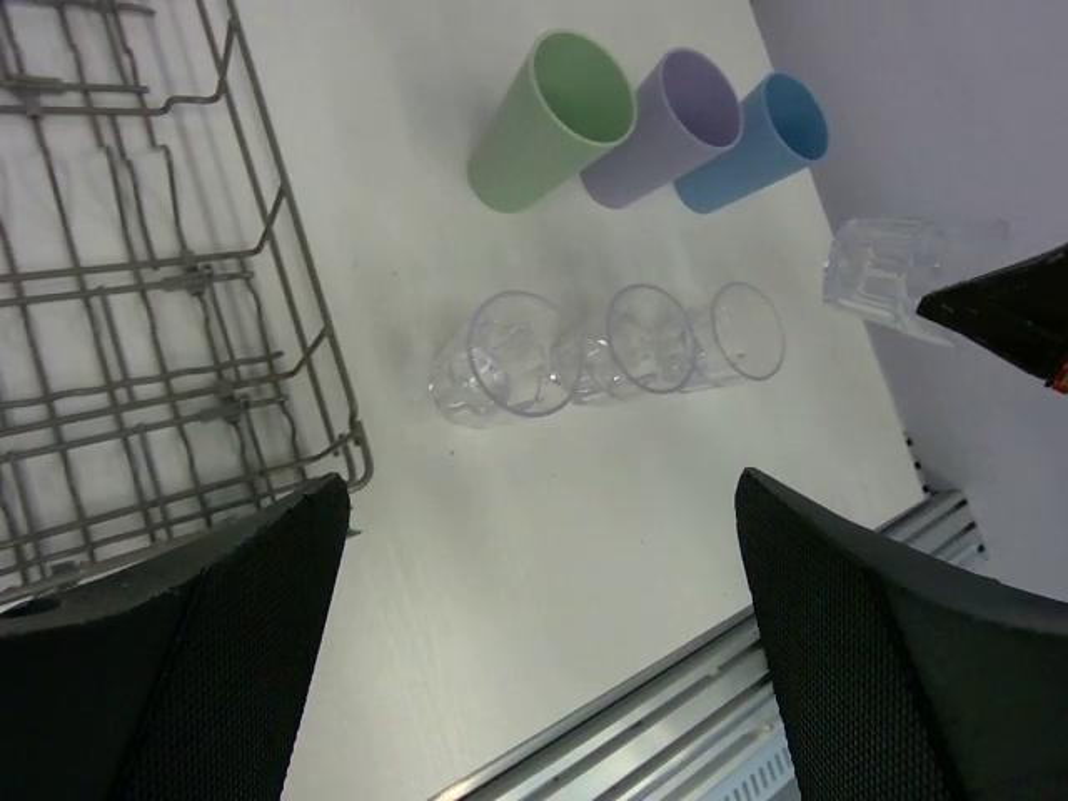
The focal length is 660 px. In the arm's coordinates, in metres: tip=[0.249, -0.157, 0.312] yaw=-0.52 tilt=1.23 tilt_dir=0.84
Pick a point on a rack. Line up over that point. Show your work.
Rack: at (176, 387)
Spot straight below the gripper: (295, 558)
Offset right in the picture ≈ -0.078 m
Offset up in the picture ≈ 0.096 m
Picture right, in the arm's axes = (cos(yaw), sin(yaw)) = (cos(-0.52), sin(-0.52)) = (0.868, -0.497)
Picture up, in the arm's axes = (-sin(yaw), cos(yaw)) = (0.497, 0.868)
Move = offset right × picture right + offset up × picture up = -0.078 × (0.868, -0.497) + 0.096 × (0.497, 0.868) = (-0.020, 0.122) m
Target = tip + move = (0.249, -0.157) + (-0.020, 0.122) = (0.229, -0.035) m
Length of the move = √((-0.020)² + 0.122²) = 0.124 m
Lined up before moving (within 0.02 m)? 0.124 ≥ 0.02, so no
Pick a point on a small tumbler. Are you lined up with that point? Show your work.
Small tumbler: at (509, 366)
Spot straight below the gripper: (295, 558)
Offset right in the picture ≈ 0.140 m
Offset up in the picture ≈ 0.146 m
Picture right, in the arm's axes = (cos(yaw), sin(yaw)) = (cos(-0.52), sin(-0.52)) = (0.868, -0.497)
Picture up, in the arm's axes = (-sin(yaw), cos(yaw)) = (0.497, 0.868)
Move = offset right × picture right + offset up × picture up = 0.140 × (0.868, -0.497) + 0.146 × (0.497, 0.868) = (0.194, 0.057) m
Target = tip + move = (0.249, -0.157) + (0.194, 0.057) = (0.443, -0.100) m
Length of the move = √(0.194² + 0.057²) = 0.202 m
Lined up (within 0.02 m)? 0.202 ≥ 0.02, so no
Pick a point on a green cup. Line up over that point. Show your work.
Green cup: at (569, 107)
Spot straight below the gripper: (295, 558)
Offset right in the picture ≈ 0.151 m
Offset up in the picture ≈ 0.332 m
Picture right, in the arm's axes = (cos(yaw), sin(yaw)) = (cos(-0.52), sin(-0.52)) = (0.868, -0.497)
Picture up, in the arm's axes = (-sin(yaw), cos(yaw)) = (0.497, 0.868)
Move = offset right × picture right + offset up × picture up = 0.151 × (0.868, -0.497) + 0.332 × (0.497, 0.868) = (0.296, 0.213) m
Target = tip + move = (0.249, -0.157) + (0.296, 0.213) = (0.545, 0.056) m
Length of the move = √(0.296² + 0.213²) = 0.365 m
Lined up before moving (within 0.02 m)? 0.365 ≥ 0.02, so no
